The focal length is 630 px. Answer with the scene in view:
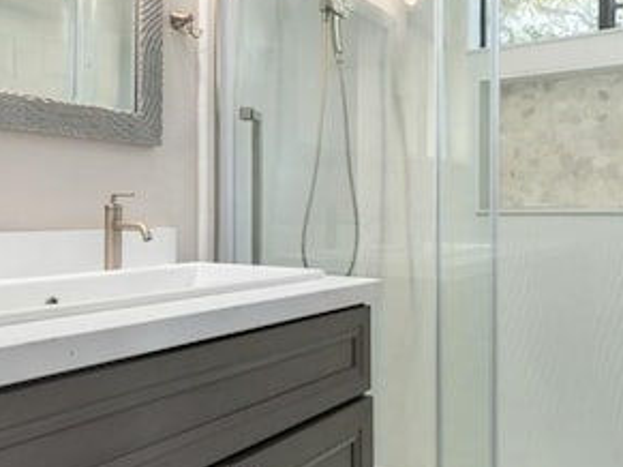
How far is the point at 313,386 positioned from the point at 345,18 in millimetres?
1248

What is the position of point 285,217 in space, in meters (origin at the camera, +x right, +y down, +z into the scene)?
(-0.08, -0.05, 1.99)

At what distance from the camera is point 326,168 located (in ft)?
6.56

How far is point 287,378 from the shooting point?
1.05 meters

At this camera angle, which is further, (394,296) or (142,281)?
(394,296)

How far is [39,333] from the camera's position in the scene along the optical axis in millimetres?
712

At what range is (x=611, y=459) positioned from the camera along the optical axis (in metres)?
2.01

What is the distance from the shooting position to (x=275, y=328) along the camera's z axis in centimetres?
102

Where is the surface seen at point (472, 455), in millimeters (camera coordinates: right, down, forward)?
(412, 567, 1660)

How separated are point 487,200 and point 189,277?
0.78 meters

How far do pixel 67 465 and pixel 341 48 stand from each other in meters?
1.54

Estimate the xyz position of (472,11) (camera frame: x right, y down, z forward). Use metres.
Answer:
(0.43, -0.60, 1.67)

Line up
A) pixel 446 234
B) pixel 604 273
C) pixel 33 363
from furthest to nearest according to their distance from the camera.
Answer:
pixel 604 273, pixel 446 234, pixel 33 363

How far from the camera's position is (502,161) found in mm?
2210

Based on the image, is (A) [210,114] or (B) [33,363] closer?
(B) [33,363]

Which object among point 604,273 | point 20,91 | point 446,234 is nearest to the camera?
point 20,91

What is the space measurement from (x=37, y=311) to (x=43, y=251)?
0.60 metres

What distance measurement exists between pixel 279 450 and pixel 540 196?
148 cm

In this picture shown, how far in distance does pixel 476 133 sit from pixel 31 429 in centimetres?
131

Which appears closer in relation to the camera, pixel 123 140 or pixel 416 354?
pixel 123 140

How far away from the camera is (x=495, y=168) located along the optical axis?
1619 mm

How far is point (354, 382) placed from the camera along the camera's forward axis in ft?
4.04

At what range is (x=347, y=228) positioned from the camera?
1974mm
